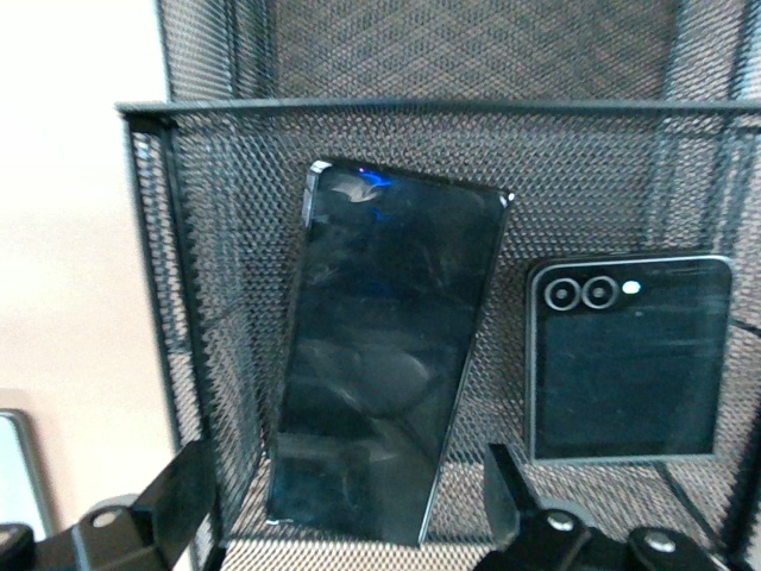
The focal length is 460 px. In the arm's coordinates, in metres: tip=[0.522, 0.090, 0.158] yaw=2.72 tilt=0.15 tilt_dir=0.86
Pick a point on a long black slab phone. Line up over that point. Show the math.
Long black slab phone: at (381, 381)
Where the gripper would land: (358, 419)
Error right in the picture ≈ 0.010 m
Error up in the picture ≈ 0.017 m
Picture right, in the arm's axes = (cos(yaw), sin(yaw)) = (cos(2.72), sin(2.72)) = (-0.912, 0.409)
Picture up, in the arm's axes = (-sin(yaw), cos(yaw)) = (-0.409, -0.912)
Move = error right * picture right + error up * picture up = 0.010 * (-0.912, 0.409) + 0.017 * (-0.409, -0.912) = (-0.016, -0.011) m
New position = tip + move = (0.522, 0.090) + (-0.016, -0.011) = (0.506, 0.079) m
Distance to move = sqrt((-0.016)^2 + (-0.011)^2) = 0.019 m
Lined up before moving (within 0.02 m)? 0.019 < 0.02, so yes
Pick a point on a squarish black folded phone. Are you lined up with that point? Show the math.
Squarish black folded phone: at (628, 358)
Where the gripper would land: (358, 419)
Error right in the picture ≈ 0.102 m
Error up in the picture ≈ 0.028 m
Picture right, in the arm's axes = (cos(yaw), sin(yaw)) = (cos(2.72), sin(2.72)) = (-0.912, 0.409)
Picture up, in the arm's axes = (-sin(yaw), cos(yaw)) = (-0.409, -0.912)
Move = error right * picture right + error up * picture up = 0.102 * (-0.912, 0.409) + 0.028 * (-0.409, -0.912) = (-0.104, 0.016) m
New position = tip + move = (0.522, 0.090) + (-0.104, 0.016) = (0.418, 0.106) m
Distance to move = sqrt((-0.104)^2 + 0.016^2) = 0.105 m
Lined up (within 0.02 m)? 0.105 >= 0.02, so no
